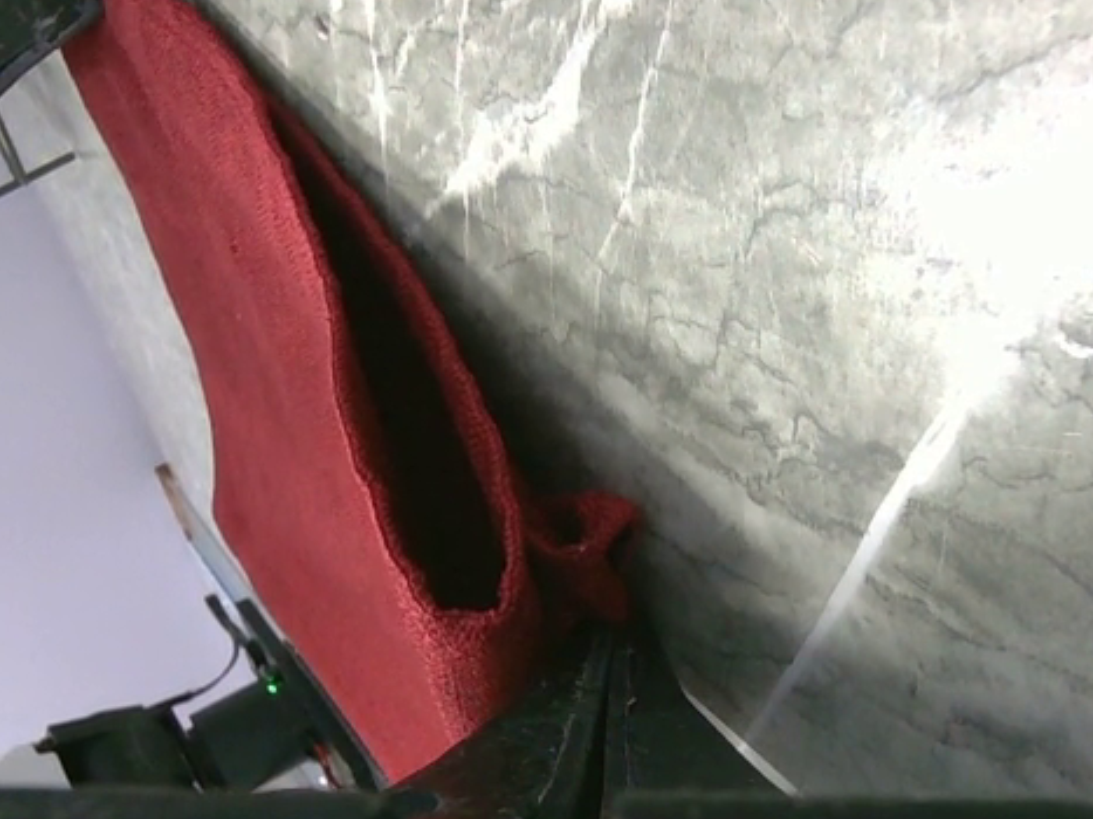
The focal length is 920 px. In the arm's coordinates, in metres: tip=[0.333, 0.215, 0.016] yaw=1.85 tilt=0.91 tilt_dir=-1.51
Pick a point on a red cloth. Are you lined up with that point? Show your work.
Red cloth: pixel (338, 555)
Going straight down, the gripper lands at: (639, 623)
Gap right in the image ≈ -0.119 m
Gap up in the image ≈ -0.063 m (as if seen from straight overhead; perspective puts the point's pixel above the landing spot)
Image right, in the arm's axes = (cos(yaw), sin(yaw)) = (cos(1.85), sin(1.85)) = (-0.276, 0.961)
Image up, in the arm's axes = (-sin(yaw), cos(yaw)) = (-0.961, -0.276)
Move = gap right · image right + gap up · image up = -0.119 · (-0.276, 0.961) + (-0.063) · (-0.961, -0.276) = (0.093, -0.097) m
Target = tip + move = (0.333, 0.215) + (0.093, -0.097) = (0.426, 0.118) m
Distance to move = √(0.093² + (-0.097)²) = 0.134 m
Lined up (within 0.02 m)? 0.134 ≥ 0.02, so no
